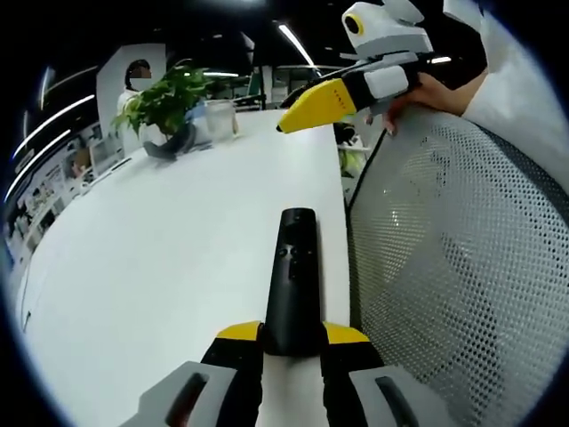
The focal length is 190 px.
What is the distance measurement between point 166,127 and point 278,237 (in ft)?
1.884

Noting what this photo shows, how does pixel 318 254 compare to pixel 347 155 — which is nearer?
pixel 318 254

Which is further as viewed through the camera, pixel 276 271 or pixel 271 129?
pixel 271 129

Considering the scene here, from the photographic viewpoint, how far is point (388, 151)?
187 millimetres

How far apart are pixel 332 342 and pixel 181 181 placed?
0.373 m

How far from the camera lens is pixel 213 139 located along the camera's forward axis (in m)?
0.513

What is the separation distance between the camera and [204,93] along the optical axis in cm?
45.1

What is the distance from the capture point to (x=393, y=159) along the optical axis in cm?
17.8

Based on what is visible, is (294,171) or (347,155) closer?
(294,171)

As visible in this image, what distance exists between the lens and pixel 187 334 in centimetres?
11.4

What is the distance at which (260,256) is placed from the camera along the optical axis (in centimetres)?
17.7

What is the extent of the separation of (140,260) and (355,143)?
1.114 metres

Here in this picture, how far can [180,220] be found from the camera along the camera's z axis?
22.4 centimetres

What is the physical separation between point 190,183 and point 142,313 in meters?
0.253

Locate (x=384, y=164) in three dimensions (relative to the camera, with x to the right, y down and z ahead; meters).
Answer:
(0.106, -0.074, 0.193)

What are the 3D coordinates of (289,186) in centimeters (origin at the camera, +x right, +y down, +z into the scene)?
(-0.7, -6.2, 27.8)

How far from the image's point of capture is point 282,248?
0.154 meters
